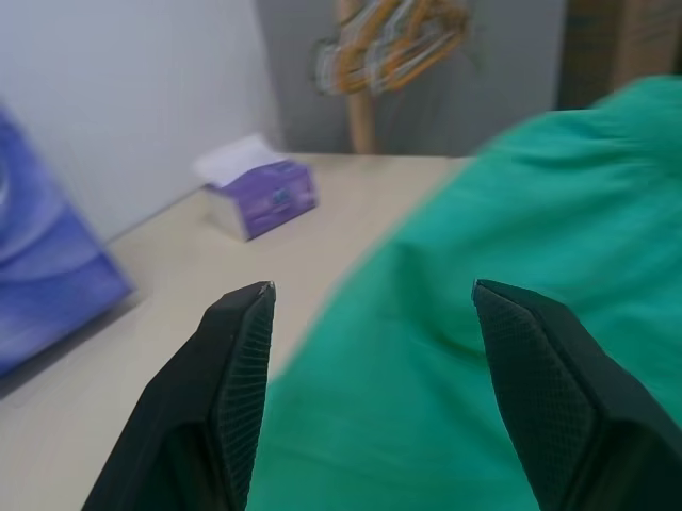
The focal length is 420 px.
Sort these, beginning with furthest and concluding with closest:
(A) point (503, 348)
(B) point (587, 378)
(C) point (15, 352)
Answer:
(C) point (15, 352) > (A) point (503, 348) > (B) point (587, 378)

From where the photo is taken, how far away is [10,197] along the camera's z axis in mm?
366

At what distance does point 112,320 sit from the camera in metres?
0.417

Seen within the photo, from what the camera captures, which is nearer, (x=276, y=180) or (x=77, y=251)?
(x=77, y=251)

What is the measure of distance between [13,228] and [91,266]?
7.0cm

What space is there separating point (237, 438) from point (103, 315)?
1.393 feet

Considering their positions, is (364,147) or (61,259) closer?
(61,259)

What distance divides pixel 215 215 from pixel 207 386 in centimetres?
53.5

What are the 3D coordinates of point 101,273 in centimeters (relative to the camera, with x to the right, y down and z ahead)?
(-23.9, 1.5, 41.2)

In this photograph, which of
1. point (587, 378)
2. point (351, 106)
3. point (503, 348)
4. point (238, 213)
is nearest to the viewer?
point (587, 378)

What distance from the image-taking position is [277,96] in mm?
857

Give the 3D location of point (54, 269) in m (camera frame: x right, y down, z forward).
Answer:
(-0.265, 0.011, 0.381)

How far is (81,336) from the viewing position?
402 mm

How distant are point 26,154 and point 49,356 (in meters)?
0.187

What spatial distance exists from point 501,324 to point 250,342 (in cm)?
5.2

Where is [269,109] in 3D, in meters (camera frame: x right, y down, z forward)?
(-0.152, -0.306, 0.855)

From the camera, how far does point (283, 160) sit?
1.878ft

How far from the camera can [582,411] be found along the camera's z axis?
62 millimetres

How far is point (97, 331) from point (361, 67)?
44.4cm

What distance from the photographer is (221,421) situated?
6.2 centimetres

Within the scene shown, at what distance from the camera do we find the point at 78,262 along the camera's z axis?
0.397 m

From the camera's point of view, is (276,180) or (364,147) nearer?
(276,180)

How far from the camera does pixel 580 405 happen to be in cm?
6.2
